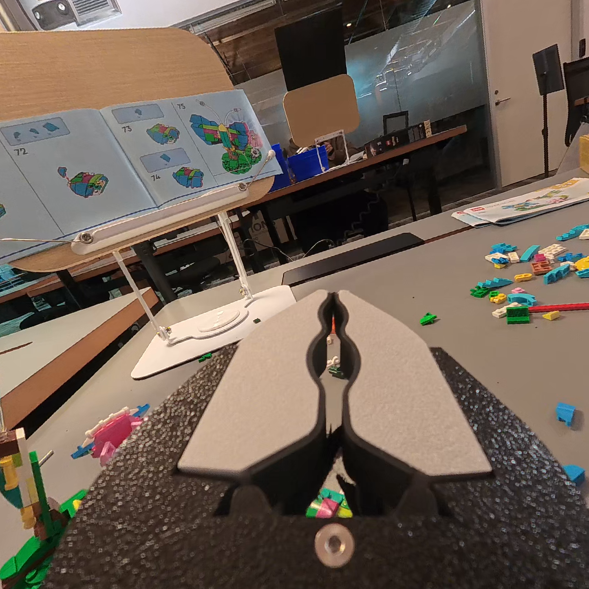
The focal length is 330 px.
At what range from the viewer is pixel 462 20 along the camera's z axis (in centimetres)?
333.5

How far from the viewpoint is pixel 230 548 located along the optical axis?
0.05 m

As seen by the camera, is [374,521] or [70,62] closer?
[374,521]

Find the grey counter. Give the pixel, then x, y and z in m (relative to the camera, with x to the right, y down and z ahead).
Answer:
(426, 265), at (0.184, -0.037, 0.435)

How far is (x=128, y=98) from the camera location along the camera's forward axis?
43.5 cm

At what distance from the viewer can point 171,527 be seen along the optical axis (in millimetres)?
55

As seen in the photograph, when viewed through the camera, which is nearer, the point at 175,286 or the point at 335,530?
the point at 335,530

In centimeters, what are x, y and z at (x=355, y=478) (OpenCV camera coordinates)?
(1.5, 4.3, 7.2)

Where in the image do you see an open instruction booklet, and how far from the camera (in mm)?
[109,163], 408 mm

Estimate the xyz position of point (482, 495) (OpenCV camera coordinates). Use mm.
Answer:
(35, 37, 54)

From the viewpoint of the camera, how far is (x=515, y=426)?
0.07 meters

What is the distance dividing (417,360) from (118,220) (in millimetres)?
399

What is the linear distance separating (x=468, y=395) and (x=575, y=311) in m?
0.24

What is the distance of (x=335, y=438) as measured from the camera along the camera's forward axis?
202 millimetres

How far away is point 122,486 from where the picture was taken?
6.2 cm

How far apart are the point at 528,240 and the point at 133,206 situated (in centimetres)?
48.1

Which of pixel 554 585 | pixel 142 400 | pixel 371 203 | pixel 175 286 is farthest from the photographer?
pixel 175 286

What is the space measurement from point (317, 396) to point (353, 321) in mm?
34

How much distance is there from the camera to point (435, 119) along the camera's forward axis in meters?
3.62
